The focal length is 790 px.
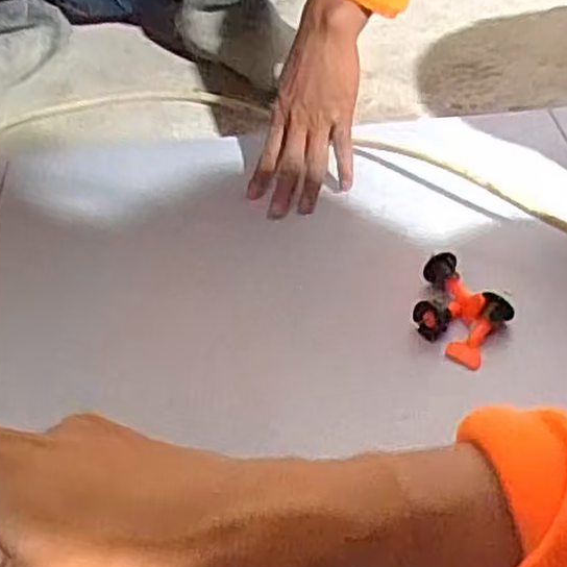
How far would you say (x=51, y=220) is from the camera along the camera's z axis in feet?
2.684

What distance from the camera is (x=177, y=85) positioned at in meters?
1.031

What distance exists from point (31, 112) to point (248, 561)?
0.827m

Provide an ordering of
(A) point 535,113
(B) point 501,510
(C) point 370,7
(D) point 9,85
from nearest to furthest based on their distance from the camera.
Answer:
(B) point 501,510
(C) point 370,7
(A) point 535,113
(D) point 9,85

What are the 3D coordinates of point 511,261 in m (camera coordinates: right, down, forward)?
(0.225, -0.023, 0.756)

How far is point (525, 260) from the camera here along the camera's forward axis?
74.7cm

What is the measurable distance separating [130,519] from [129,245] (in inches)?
21.84

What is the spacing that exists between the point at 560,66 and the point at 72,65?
2.047ft

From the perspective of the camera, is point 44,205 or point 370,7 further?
point 44,205

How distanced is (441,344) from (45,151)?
512 mm

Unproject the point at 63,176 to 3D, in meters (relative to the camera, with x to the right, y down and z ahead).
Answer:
(-0.222, -0.111, 0.863)

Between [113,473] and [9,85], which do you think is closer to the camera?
[113,473]

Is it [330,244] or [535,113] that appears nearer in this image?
[330,244]

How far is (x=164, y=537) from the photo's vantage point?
0.255 m

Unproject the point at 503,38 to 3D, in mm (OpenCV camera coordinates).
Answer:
(311, -347, 1084)

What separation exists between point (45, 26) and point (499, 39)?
58.9 centimetres

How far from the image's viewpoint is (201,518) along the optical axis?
25.7 cm

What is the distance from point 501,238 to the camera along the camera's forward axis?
753 millimetres

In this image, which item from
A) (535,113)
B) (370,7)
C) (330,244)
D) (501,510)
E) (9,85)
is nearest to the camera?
(501,510)

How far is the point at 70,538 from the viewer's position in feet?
0.854

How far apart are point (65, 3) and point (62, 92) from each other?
0.432ft

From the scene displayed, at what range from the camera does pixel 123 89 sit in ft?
3.311

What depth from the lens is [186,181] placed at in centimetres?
82.9
